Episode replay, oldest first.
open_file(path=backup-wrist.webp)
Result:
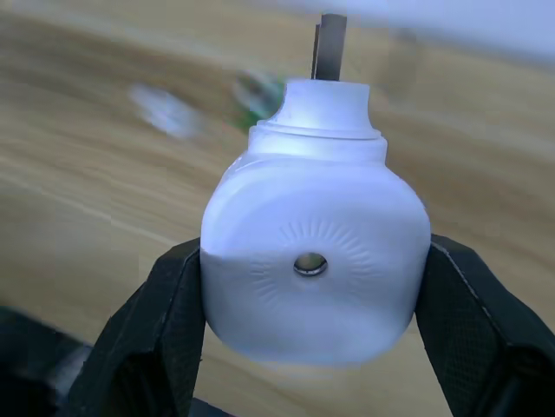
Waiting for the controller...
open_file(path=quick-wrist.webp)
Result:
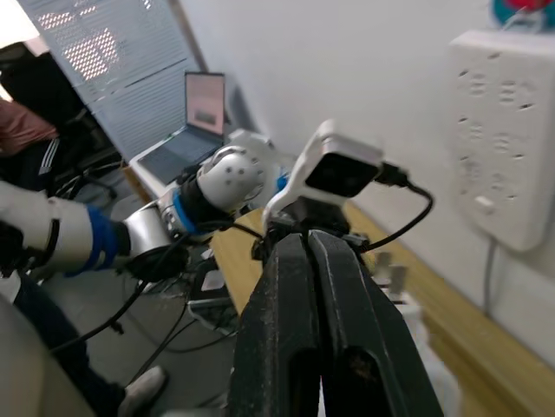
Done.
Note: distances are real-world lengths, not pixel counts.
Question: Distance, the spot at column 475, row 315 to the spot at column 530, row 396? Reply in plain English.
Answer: I get 100 millimeters.

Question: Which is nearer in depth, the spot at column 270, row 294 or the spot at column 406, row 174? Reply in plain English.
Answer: The spot at column 270, row 294 is nearer the lens.

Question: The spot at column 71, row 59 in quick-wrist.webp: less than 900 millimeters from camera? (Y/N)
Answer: N

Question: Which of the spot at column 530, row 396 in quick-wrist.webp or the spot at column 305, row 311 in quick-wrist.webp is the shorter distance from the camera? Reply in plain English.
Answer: The spot at column 305, row 311 in quick-wrist.webp sits closer.

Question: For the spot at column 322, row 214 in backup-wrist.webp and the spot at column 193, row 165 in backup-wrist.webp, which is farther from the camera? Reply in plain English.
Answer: My answer is the spot at column 193, row 165 in backup-wrist.webp.

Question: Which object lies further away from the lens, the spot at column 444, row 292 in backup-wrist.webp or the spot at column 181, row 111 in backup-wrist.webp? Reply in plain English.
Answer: My answer is the spot at column 181, row 111 in backup-wrist.webp.

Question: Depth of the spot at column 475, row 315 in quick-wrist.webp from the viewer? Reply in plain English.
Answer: It's about 433 millimeters away.

